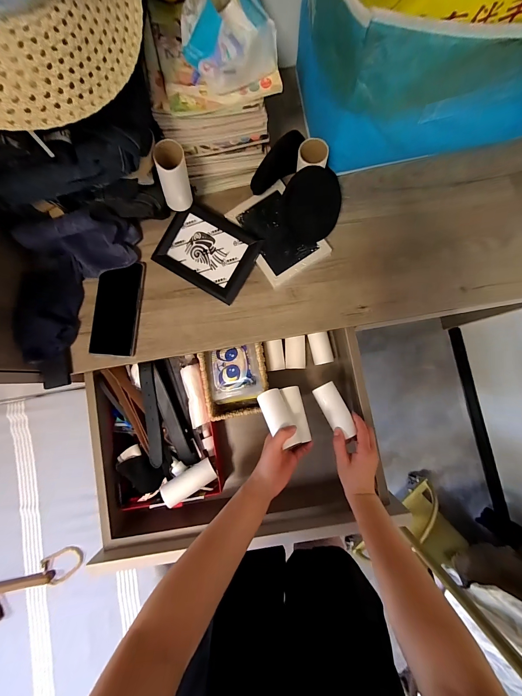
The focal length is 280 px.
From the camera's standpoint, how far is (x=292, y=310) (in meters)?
0.480

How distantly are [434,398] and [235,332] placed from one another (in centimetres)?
96.7

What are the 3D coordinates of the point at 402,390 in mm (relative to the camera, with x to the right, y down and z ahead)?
(562, 167, 1118)

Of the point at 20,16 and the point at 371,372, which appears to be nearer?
the point at 20,16

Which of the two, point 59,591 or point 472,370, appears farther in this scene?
point 472,370

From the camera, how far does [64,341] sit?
1.548ft

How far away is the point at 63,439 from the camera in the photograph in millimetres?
775

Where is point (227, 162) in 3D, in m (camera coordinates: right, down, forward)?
(-0.053, -0.292, 0.443)

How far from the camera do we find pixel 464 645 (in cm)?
29.4

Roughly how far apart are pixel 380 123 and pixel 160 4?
328 mm

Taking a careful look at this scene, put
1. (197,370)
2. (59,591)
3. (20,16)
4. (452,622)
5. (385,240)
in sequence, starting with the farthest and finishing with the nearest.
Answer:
(59,591)
(197,370)
(385,240)
(452,622)
(20,16)

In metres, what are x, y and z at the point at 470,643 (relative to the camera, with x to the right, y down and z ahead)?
(0.219, 0.309, 0.295)

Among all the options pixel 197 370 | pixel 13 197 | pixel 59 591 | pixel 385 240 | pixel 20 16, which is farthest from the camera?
pixel 59 591

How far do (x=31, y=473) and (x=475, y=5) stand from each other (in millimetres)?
1138

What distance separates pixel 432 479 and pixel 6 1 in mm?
1460

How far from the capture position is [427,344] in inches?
44.89

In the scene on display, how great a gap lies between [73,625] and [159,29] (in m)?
1.213

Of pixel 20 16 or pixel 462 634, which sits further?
pixel 462 634

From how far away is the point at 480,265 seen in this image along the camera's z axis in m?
0.474

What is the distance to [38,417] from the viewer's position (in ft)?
2.472

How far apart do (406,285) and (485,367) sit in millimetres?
790

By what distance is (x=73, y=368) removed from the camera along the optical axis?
1.563ft

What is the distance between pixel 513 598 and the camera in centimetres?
63.7
